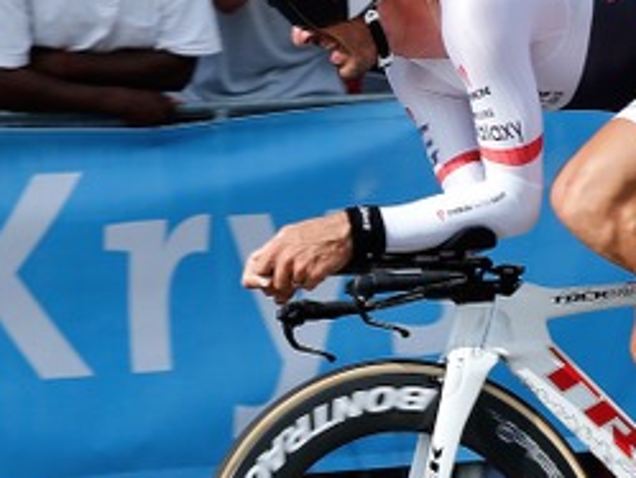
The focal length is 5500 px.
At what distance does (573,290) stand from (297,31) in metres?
0.71

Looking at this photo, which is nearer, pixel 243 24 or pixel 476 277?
pixel 476 277

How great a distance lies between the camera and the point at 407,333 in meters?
10.7

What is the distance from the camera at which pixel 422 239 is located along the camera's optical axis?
32.3 ft

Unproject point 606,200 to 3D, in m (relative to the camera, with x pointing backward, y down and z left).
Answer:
(-9.87, -0.07, -0.52)

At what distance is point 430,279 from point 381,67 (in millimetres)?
660

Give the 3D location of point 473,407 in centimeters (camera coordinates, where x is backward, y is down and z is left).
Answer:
(-1007, 31, -29)

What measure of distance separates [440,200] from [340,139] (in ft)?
18.5

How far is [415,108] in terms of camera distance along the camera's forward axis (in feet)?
34.2

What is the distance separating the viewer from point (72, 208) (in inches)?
590

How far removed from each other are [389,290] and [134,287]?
524 centimetres

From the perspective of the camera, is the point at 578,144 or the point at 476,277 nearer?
the point at 476,277

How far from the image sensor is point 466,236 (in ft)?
32.6

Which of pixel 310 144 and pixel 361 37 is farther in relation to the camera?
pixel 310 144

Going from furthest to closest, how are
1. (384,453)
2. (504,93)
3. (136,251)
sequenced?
1. (136,251)
2. (384,453)
3. (504,93)

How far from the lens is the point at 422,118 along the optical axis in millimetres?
10399

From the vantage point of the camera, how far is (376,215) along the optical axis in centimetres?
982

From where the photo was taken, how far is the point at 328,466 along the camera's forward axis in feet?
41.7

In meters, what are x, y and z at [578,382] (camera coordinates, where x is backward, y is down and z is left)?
(-10.41, 0.27, -0.49)

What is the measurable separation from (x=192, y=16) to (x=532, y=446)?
5915 millimetres

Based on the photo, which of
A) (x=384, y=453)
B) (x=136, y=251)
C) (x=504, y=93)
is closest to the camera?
(x=504, y=93)

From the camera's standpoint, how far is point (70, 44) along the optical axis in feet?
51.2

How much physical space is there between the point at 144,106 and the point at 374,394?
211 inches
